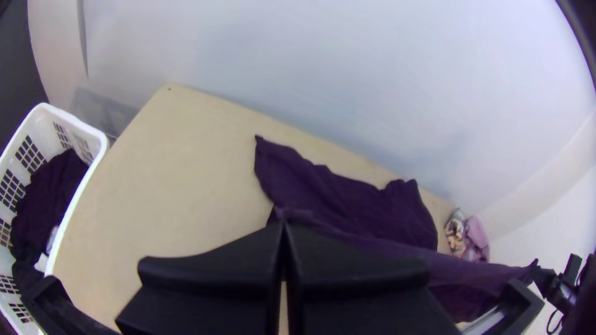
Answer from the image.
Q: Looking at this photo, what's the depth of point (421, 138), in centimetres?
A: ~51.8 cm
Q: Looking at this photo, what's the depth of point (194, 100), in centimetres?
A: ~47.0 cm
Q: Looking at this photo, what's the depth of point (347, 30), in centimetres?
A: ~33.9 cm
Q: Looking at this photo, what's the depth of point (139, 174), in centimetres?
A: ~33.5 cm
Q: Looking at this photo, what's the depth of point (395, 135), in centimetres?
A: ~53.1 cm
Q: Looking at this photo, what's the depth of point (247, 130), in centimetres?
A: ~47.7 cm
